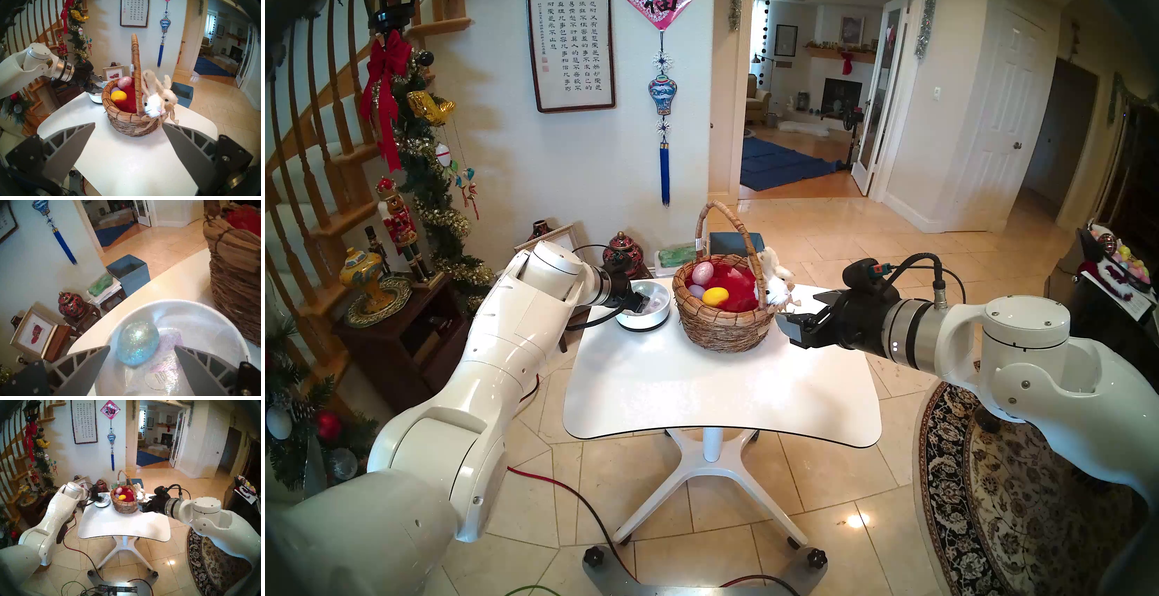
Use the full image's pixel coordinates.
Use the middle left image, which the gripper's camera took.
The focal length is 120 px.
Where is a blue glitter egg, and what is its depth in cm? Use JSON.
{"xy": [137, 343], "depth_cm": 12.0}
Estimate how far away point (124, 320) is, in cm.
13.4
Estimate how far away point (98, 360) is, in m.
0.10
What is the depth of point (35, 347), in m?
0.75
